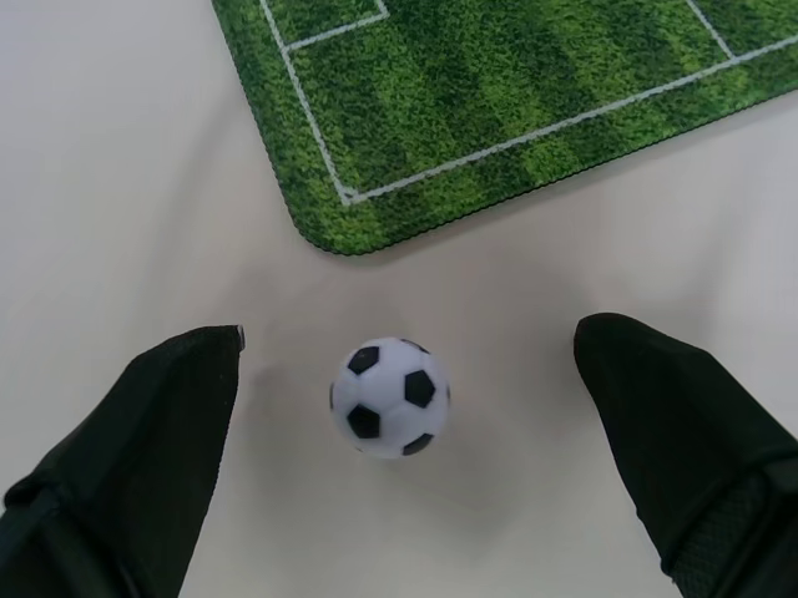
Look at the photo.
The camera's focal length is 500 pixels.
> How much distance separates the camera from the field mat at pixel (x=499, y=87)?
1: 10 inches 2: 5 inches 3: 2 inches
2
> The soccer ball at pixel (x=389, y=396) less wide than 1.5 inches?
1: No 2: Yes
2
